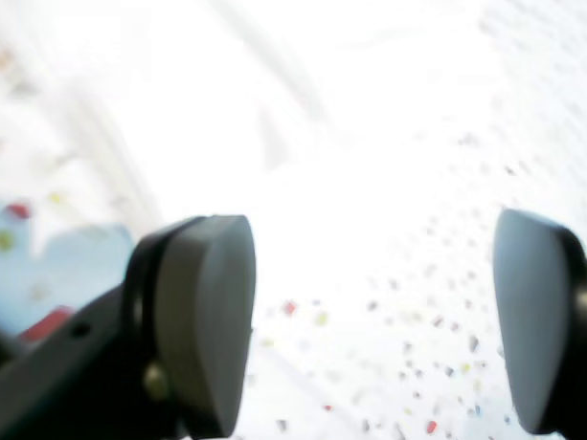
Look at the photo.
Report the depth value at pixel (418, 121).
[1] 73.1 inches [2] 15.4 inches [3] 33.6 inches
[2]
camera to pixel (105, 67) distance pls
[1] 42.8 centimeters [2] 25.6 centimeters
[2]
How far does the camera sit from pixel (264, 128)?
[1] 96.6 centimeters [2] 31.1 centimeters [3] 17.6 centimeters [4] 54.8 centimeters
[2]
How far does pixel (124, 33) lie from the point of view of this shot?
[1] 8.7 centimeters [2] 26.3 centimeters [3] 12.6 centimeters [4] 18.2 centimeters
[2]
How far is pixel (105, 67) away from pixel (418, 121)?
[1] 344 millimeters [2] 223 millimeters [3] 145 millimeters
[2]
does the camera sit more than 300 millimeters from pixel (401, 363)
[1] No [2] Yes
[2]
